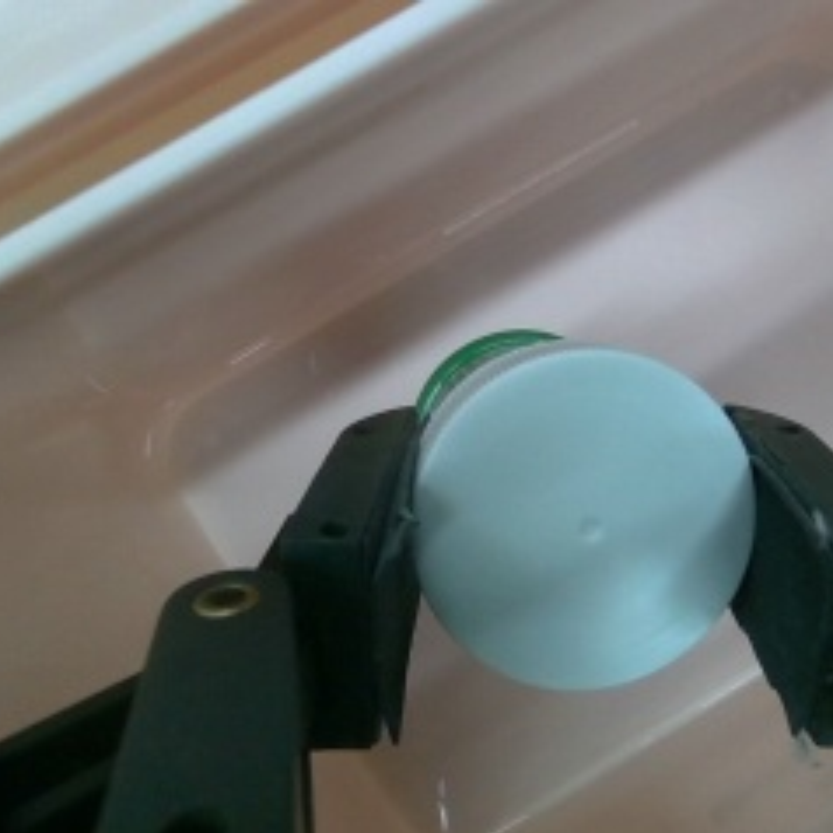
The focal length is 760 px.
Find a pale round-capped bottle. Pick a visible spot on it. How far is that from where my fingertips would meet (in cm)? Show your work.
Where the fingertips would meet: pixel (562, 470), depth ≈ 11.4 cm
Pale round-capped bottle: pixel (579, 509), depth ≈ 8.8 cm
Forward = object depth - fingertip depth = 8.8 - 11.4 = -2.6 cm
Right of the fingertips ≈ 0.0 cm
Down from the fingertips ≈ 0.3 cm
Straight-line distance = √(forward² + right² + down²) = √((-2.6)² + 0.0² + 0.3²) = 2.6 cm
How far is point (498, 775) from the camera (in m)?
0.208
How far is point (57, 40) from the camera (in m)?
0.173
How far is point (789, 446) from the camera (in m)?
0.092
